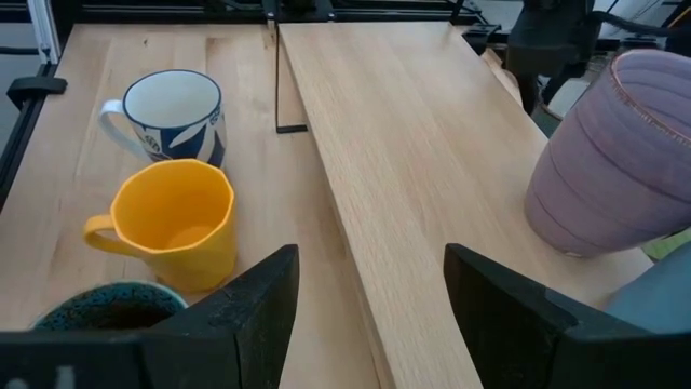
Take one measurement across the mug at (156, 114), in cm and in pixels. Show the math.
Actual size ≈ 11.2 cm
Endpoints: (101, 110), (224, 120)
Size in pixels = √((224 - 101)² + (120 - 110)²) = 123 px
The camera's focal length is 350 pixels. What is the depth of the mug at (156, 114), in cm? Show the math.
Distance = focal length · actual size / size in pixels = 350 · 11.2 / 123 = 31.9 cm
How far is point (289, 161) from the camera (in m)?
0.441
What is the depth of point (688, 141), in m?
0.142
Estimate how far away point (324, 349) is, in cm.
31.1
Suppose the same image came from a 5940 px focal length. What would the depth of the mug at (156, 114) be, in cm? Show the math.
Distance = focal length · actual size / size in pixels = 5940 · 11.2 / 123 = 540.9 cm
